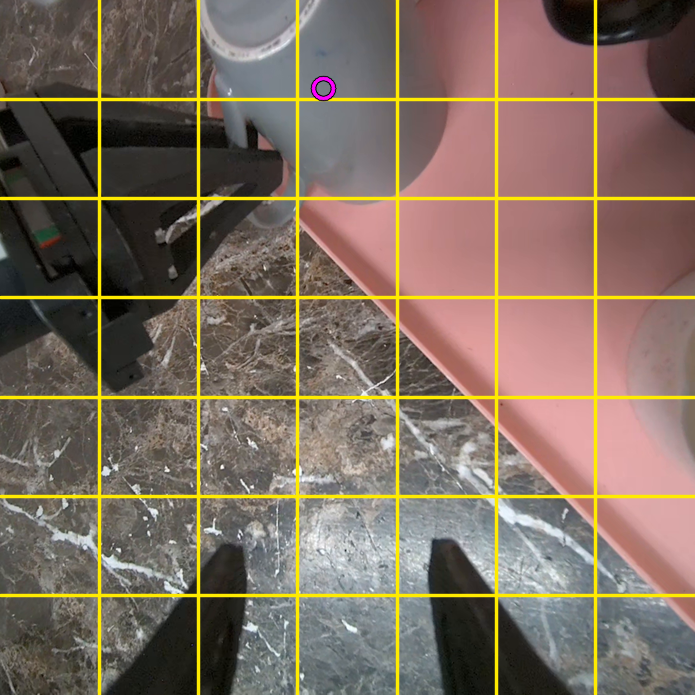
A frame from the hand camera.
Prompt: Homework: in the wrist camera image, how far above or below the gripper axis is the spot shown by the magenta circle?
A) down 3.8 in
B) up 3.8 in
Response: B) up 3.8 in

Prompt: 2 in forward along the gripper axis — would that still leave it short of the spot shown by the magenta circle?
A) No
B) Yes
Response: B) Yes

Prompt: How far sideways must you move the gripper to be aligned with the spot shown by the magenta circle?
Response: left 0.1 in

